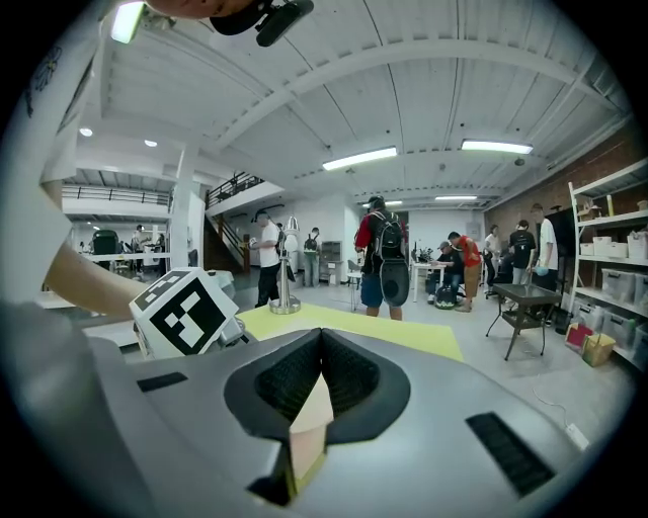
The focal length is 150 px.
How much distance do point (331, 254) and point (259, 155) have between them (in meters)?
3.10

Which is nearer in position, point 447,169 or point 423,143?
point 423,143

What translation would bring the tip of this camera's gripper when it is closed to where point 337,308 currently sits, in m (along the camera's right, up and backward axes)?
(0.269, -0.905, -2.573)

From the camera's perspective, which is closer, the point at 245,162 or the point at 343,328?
the point at 343,328

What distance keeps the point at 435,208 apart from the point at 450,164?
7.802 feet

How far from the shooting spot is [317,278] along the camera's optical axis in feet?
13.49

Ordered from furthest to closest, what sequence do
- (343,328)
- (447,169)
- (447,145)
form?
(447,169)
(447,145)
(343,328)

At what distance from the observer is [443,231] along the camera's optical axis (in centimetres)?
440.0

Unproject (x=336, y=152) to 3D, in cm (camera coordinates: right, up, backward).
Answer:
(25.1, 195.8, -253.6)

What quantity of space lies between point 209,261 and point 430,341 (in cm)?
506.3

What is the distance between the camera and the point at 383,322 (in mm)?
556

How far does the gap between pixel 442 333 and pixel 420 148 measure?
10.200ft

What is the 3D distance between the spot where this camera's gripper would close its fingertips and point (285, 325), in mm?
516

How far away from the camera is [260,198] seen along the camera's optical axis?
170.17 inches

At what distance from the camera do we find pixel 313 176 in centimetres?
352.7

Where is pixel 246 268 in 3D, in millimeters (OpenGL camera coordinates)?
(-2434, -408, -4502)

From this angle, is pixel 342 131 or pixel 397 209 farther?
pixel 397 209

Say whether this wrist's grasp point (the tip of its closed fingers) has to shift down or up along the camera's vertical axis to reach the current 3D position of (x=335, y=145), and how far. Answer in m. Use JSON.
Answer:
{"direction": "up", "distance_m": 2.005}

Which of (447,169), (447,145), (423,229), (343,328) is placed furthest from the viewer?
(423,229)

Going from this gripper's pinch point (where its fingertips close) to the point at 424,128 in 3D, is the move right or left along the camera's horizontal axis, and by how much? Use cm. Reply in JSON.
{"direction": "right", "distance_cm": 155.5}

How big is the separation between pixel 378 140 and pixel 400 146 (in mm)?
453

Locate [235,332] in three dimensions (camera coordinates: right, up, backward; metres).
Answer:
(-0.093, -0.081, -0.137)

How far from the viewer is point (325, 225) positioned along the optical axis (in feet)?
14.86

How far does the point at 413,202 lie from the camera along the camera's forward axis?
4.45m

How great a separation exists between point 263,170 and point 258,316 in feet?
10.62

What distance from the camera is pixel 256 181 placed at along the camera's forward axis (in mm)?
4741

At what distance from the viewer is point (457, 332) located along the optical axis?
1557 mm
